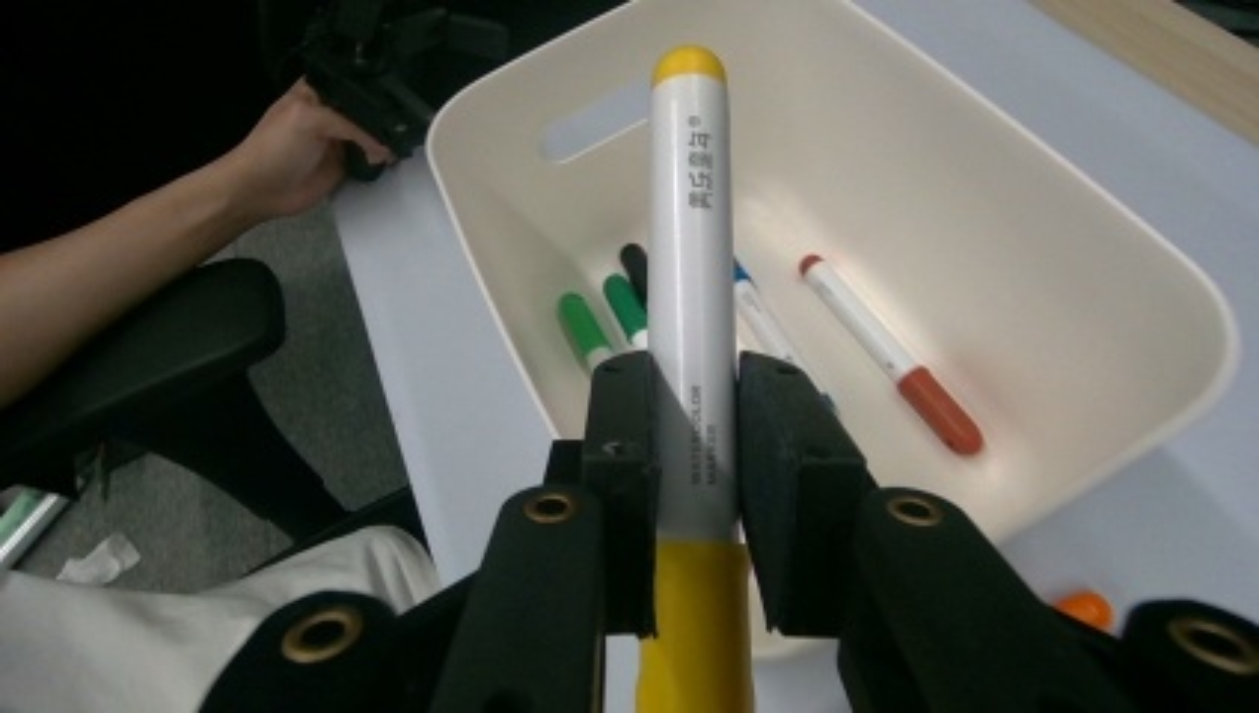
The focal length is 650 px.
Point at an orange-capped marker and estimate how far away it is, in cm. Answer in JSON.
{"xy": [954, 429], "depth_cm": 29.6}
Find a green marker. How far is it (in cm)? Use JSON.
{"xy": [619, 289], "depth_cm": 37.2}
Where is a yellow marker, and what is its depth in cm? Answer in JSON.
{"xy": [696, 661], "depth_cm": 8.6}
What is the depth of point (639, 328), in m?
0.36
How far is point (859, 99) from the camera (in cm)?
28.4
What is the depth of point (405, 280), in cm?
43.4
